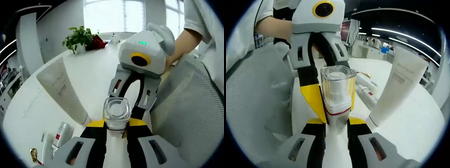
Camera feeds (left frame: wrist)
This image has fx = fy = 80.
[INFO] d(the white table at column 95, row 68, point column 159, row 31): 42.8 cm
[INFO] nearest to cam (the potted plant at column 77, row 36|the pump bottle at column 115, row 110): The pump bottle
[INFO] point column 80, row 95 range from camera: 29.8 cm
[INFO] 3D dist the potted plant at column 77, row 36 to the pump bottle at column 115, row 110: 85.7 cm
